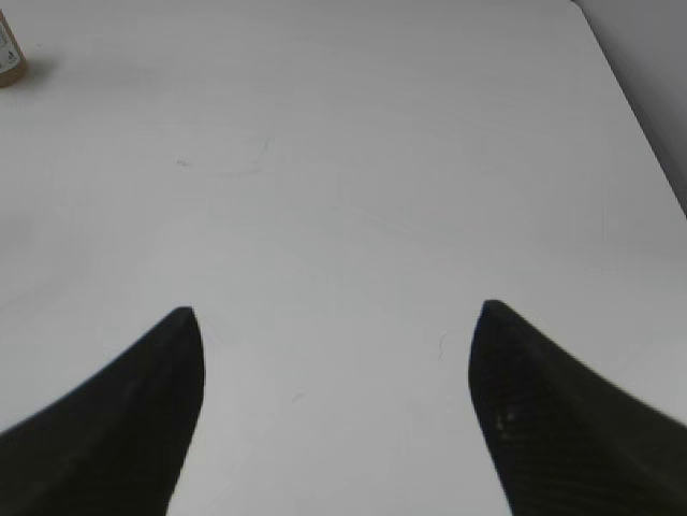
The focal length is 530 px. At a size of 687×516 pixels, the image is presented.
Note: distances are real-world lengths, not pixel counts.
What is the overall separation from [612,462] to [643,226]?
0.396 m

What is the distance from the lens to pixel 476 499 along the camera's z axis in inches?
11.54

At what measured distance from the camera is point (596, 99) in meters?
0.501

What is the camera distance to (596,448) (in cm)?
7.3

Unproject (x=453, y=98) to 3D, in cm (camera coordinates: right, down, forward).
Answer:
(10.2, -13.2, 50.0)

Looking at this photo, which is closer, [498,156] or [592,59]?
[498,156]

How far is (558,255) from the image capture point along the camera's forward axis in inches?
15.48

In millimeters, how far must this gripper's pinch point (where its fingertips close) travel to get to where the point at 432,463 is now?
216

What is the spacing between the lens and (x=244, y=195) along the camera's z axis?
0.423 metres

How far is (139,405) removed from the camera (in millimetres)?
84

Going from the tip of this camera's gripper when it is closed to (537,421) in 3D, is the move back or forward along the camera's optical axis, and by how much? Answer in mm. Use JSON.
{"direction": "back", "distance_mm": 30}

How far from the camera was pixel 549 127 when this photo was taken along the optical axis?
1.565 feet

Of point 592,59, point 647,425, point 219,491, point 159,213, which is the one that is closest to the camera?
point 647,425

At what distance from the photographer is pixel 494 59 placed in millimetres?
537

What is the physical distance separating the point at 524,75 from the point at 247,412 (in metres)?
0.408

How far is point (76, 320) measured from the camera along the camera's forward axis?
0.354 meters

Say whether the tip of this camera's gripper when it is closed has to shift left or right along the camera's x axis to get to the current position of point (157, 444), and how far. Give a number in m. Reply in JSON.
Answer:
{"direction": "left", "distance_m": 0.032}

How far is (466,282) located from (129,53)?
1.322 ft

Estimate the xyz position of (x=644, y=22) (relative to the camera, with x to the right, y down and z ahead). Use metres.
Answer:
(0.297, -0.215, 0.528)

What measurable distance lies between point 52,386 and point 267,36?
391 mm

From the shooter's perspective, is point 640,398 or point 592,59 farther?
point 592,59

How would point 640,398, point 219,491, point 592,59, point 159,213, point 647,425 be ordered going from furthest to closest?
point 592,59 → point 159,213 → point 640,398 → point 219,491 → point 647,425

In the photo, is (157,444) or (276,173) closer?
(157,444)

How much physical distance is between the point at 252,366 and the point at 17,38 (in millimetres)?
449

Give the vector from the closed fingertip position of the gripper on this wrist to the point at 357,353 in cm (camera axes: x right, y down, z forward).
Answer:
(0.9, 4.9, 22.2)

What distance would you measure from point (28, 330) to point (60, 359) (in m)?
0.034

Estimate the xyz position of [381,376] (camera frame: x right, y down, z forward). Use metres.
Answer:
(0.023, 0.088, 0.334)
